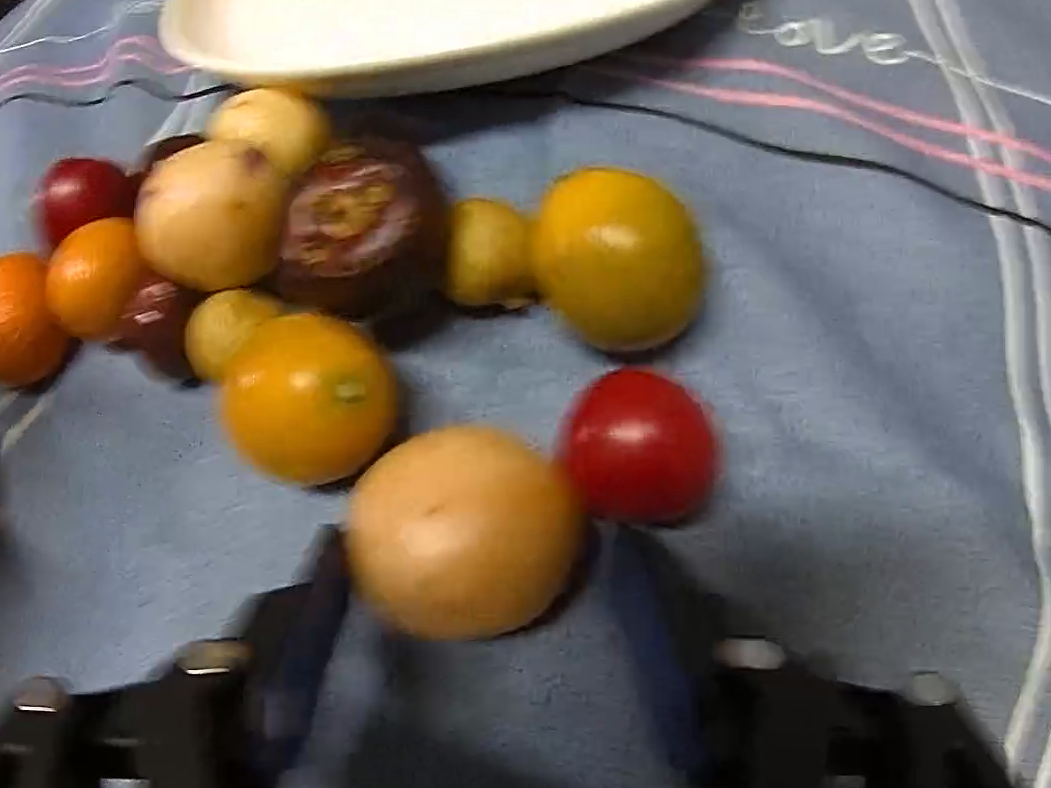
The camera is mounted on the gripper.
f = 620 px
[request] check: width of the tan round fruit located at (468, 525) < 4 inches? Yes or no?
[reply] yes
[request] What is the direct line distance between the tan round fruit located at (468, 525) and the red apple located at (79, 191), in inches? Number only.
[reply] 6.9
